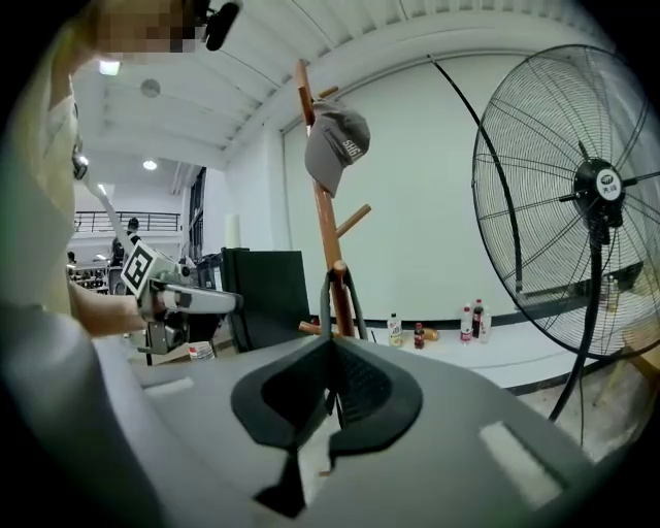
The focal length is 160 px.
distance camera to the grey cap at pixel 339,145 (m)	0.28
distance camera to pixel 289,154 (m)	1.52
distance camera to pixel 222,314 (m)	0.18
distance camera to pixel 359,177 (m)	1.11
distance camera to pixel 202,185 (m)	3.47
